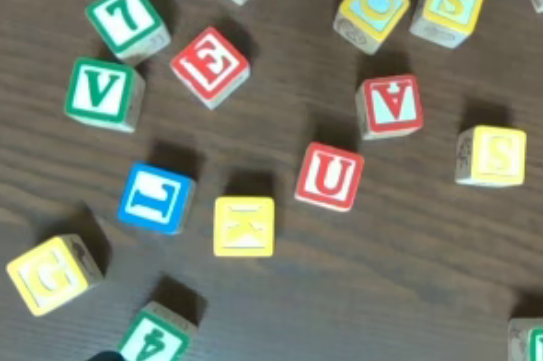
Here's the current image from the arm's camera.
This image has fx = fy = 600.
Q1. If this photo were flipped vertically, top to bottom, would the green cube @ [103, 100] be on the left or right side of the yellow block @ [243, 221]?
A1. left

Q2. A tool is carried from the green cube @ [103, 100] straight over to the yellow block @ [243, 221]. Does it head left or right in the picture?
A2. right

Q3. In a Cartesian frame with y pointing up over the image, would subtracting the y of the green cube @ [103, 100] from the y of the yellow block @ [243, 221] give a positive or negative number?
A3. negative

